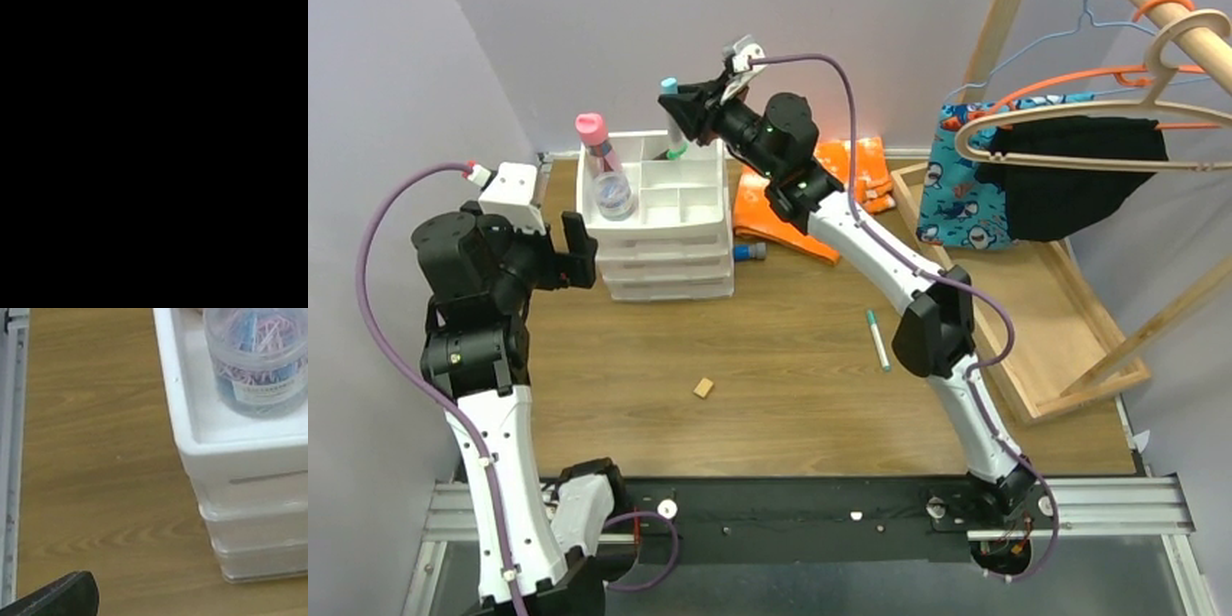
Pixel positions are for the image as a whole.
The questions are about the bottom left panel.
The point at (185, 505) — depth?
Its depth is about 53.8 centimeters.

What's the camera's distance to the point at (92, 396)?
Roughly 62.0 centimeters from the viewpoint.

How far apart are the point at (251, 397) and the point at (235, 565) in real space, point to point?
About 18.9 centimeters apart.

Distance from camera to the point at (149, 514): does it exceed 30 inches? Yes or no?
No.

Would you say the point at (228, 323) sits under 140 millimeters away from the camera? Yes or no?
No.

